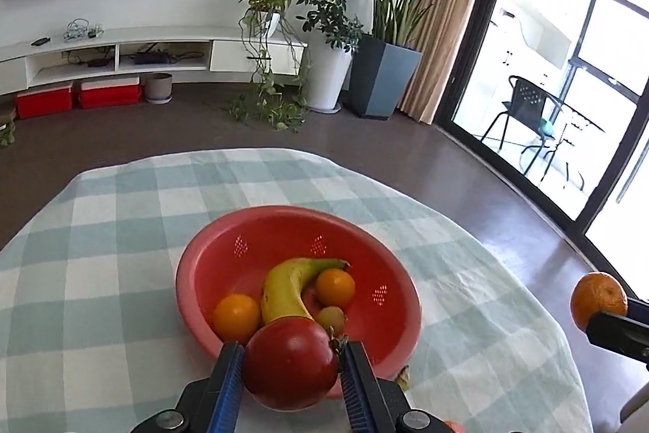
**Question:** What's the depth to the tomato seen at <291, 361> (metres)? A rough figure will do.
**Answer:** 0.11 metres

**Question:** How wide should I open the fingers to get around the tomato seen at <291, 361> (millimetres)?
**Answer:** 31 millimetres

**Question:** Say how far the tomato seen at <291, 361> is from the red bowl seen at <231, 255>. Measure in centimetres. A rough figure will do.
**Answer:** 22 centimetres

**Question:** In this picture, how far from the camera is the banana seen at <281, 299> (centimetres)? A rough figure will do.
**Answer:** 26 centimetres

